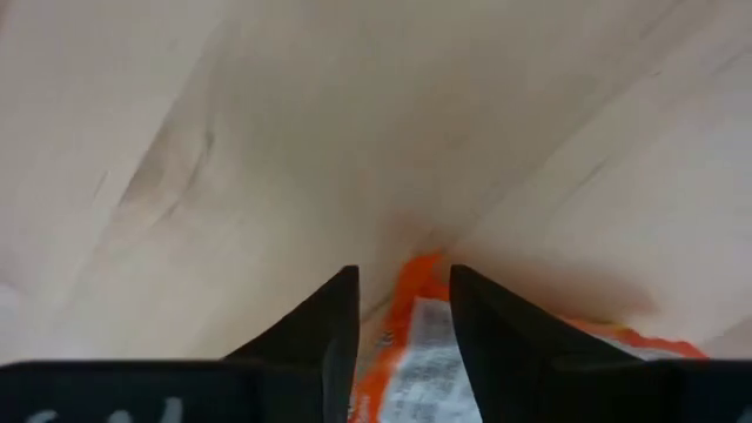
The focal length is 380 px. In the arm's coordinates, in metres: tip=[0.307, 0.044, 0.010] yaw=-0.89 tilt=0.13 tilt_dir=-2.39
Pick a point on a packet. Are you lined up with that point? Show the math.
Packet: pixel (417, 335)
Spot straight below the gripper: (405, 244)
Gap right in the picture ≈ 0.003 m
Gap up in the picture ≈ -0.023 m
Picture right, in the arm's axes = (cos(yaw), sin(yaw)) = (cos(-0.89), sin(-0.89)) = (0.629, -0.777)
Picture up, in the arm's axes = (-sin(yaw), cos(yaw)) = (0.777, 0.629)
Move = gap right · picture right + gap up · picture up = 0.003 · (0.629, -0.777) + (-0.023) · (0.777, 0.629) = (-0.016, -0.017) m
New position = tip + move = (0.307, 0.044) + (-0.016, -0.017) = (0.291, 0.027) m
Distance to move = √((-0.016)² + (-0.017)²) = 0.023 m
Lined up (within 0.02 m)? 0.023 ≥ 0.02, so no
